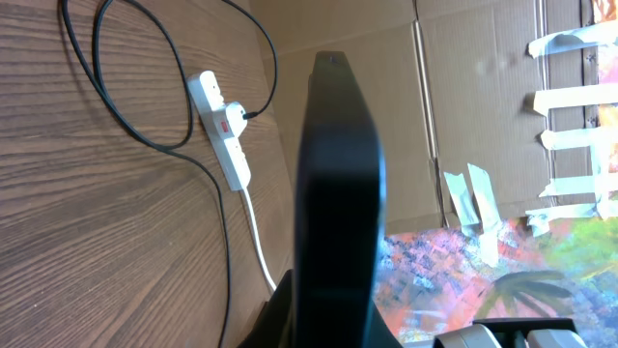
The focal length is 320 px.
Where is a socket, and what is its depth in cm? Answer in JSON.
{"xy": [221, 126], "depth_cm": 48.9}
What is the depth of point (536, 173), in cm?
89.4
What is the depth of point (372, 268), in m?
0.049
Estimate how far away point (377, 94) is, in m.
0.906
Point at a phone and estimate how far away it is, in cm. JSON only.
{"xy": [332, 174], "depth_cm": 4.6}
